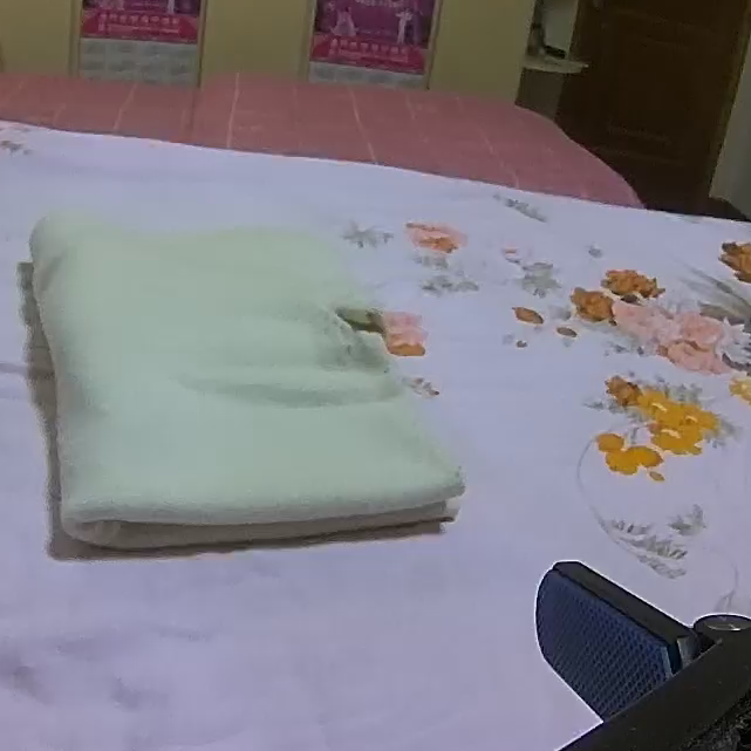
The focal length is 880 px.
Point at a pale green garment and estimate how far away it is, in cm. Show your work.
Pixel: (230, 401)
Edges: (55, 383), (391, 359)
Apparent span = sqrt((391 - 55)^2 + (383 - 359)^2) = 337 px
Actual span ≈ 17.3 cm
Depth = focal length * actual span / apparent span = 880 * 17.3 / 337 = 45.2 cm
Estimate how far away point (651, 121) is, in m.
3.39
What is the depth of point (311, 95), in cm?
214.0
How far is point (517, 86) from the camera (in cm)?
283.1
